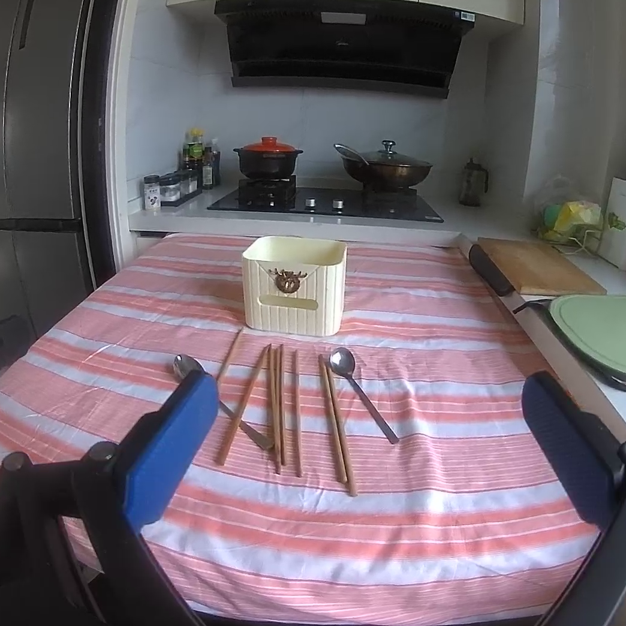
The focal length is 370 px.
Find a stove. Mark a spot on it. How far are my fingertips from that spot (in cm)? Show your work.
Where the fingertips would meet: pixel (372, 364), depth ≈ 12.9 cm
Stove: pixel (270, 196), depth ≈ 121.4 cm
Forward = object depth - fingertip depth = 121.4 - 12.9 = 108.5 cm
Right of the fingertips ≈ -33.6 cm
Down from the fingertips ≈ -26.3 cm
Total distance = √(forward² + right² + down²) = √(108.5² + (-33.6)² + (-26.3)²) = 116.6 cm
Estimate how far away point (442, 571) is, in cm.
22.6
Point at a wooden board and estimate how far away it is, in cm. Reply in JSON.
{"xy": [533, 266], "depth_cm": 74.9}
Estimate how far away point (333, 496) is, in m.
0.30
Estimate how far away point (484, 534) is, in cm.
26.1
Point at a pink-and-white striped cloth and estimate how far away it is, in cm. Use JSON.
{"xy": [460, 526], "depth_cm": 27.1}
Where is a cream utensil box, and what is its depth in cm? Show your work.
Pixel: (293, 279)
Edge pixels: (242, 283), (344, 288)
Size in the image = √((344 - 242)² + (288 - 283)²) = 102 px
Physical size ≈ 15.9 cm
Depth = focal length × physical size / size in the image = 370 × 15.9 / 102 = 57.7 cm
